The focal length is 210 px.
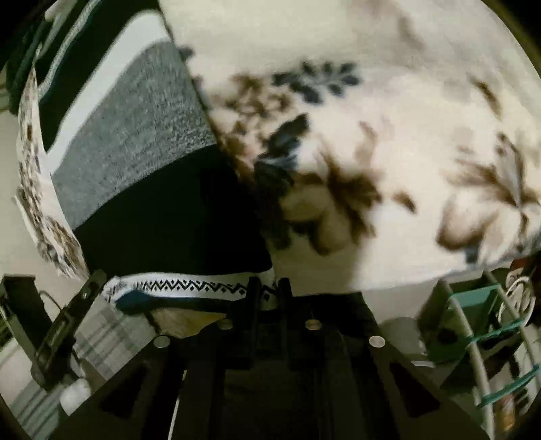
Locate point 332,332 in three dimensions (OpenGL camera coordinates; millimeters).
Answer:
(23, -39, -69)

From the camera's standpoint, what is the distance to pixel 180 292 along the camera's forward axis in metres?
0.17

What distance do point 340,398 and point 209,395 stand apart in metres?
0.04

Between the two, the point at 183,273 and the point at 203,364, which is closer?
the point at 203,364

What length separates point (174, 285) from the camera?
0.567 ft

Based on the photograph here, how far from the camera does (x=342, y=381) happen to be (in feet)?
0.15

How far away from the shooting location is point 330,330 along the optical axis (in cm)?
7.0

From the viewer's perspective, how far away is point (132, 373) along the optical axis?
1.77 inches

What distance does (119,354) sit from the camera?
1.01 meters

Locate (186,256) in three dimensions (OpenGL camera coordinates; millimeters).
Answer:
(-71, -26, -170)

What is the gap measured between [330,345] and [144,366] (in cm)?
6.4

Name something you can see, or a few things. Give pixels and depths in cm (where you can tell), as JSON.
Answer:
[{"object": "patterned hem", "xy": [189, 288], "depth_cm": 16.8}, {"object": "cream floral blanket", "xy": [389, 118]}]

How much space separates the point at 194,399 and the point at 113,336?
5.512ft

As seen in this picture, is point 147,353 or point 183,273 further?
point 183,273

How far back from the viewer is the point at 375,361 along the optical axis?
51 mm

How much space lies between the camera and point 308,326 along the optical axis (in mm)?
74

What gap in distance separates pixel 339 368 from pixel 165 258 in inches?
6.74
